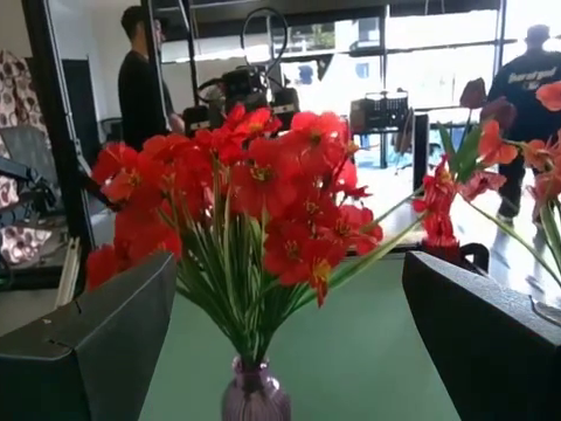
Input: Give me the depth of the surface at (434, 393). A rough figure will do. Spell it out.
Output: eighteen inches
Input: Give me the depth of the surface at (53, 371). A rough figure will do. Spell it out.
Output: two inches
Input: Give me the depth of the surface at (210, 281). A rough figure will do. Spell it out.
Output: ten inches
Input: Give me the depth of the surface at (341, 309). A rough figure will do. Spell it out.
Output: twenty-five inches
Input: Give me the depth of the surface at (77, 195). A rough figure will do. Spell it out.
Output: twenty-eight inches
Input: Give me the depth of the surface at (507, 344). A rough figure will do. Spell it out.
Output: three inches
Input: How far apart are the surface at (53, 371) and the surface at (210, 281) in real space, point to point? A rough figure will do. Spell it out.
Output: eight inches
